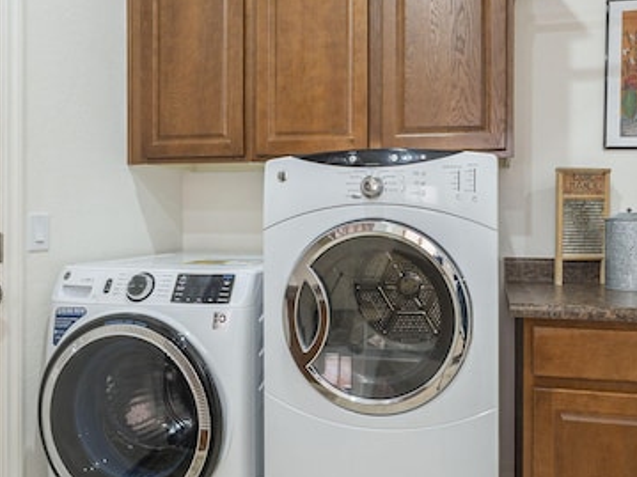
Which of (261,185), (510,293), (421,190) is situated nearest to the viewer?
(421,190)

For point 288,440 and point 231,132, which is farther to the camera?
point 231,132

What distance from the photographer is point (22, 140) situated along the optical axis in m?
1.77

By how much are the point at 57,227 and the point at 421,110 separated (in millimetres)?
1330

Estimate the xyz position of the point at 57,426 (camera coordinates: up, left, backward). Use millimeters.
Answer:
(-577, 790, -1748)

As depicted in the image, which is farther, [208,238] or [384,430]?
[208,238]

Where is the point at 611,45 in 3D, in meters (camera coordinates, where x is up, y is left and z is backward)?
(0.80, -1.20, -1.92)

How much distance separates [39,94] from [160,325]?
889 mm

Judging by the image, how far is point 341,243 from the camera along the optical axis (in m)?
1.55

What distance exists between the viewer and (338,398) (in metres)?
1.55

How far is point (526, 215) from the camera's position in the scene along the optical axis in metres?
2.06

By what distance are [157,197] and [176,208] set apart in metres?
0.15

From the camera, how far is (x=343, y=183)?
5.06ft

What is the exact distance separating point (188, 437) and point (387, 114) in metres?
1.23

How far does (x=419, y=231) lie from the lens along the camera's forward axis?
1.45 meters

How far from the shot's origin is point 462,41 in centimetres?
168

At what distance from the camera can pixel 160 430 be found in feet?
5.77

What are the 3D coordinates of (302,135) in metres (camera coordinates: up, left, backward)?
(0.39, 0.05, -1.92)

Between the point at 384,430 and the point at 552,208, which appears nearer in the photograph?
the point at 384,430

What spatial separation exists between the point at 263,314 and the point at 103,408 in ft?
2.00

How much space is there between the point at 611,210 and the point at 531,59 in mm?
717

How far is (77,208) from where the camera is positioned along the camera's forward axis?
6.57 feet

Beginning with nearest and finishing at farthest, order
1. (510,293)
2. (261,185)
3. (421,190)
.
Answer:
1. (421,190)
2. (510,293)
3. (261,185)
